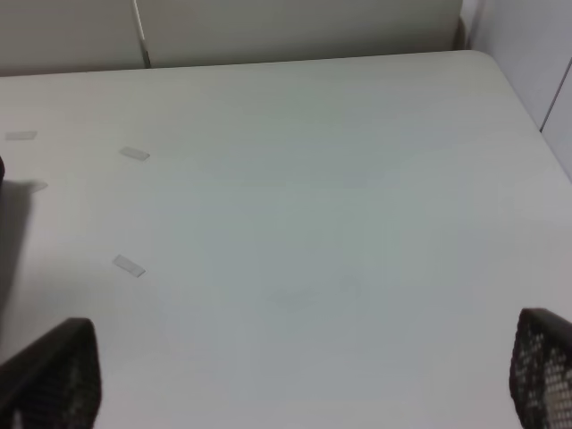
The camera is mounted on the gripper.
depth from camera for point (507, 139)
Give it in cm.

Around 57.3cm.

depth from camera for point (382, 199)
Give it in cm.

Around 51.4cm.

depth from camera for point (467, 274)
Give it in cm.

Around 45.2cm.

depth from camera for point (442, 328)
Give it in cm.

Around 41.6cm.

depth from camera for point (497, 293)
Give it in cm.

Around 43.8cm.

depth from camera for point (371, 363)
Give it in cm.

Around 39.7cm.

